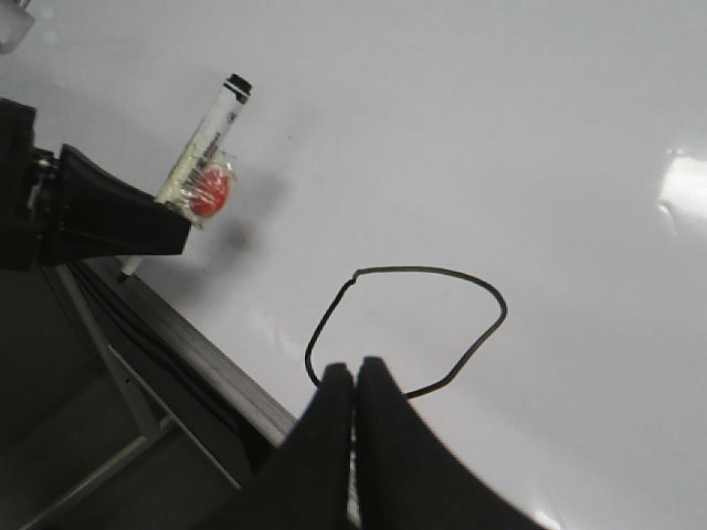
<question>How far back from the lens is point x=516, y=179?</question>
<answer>29.1 centimeters.</answer>
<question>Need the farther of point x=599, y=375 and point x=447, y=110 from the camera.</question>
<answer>Point x=447, y=110.</answer>
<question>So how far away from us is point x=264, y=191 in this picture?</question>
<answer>37.1 centimeters.</answer>
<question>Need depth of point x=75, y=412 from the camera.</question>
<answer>121.4 centimeters.</answer>
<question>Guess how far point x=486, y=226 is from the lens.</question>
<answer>29.4 centimeters.</answer>
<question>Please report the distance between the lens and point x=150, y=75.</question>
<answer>46.1 centimeters.</answer>
